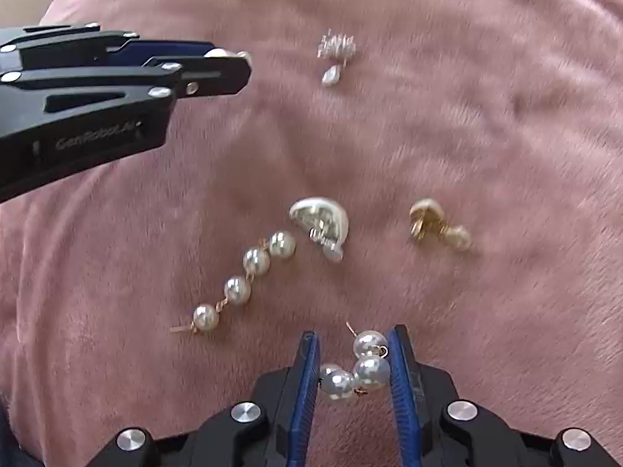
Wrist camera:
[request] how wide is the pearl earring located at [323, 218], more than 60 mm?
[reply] No.
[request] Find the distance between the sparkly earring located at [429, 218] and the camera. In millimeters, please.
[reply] Somewhere near 151 mm.
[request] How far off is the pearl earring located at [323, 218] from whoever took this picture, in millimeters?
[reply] Looks like 158 mm.
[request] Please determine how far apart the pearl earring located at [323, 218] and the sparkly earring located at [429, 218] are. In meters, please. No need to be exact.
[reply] Roughly 0.04 m in a straight line.
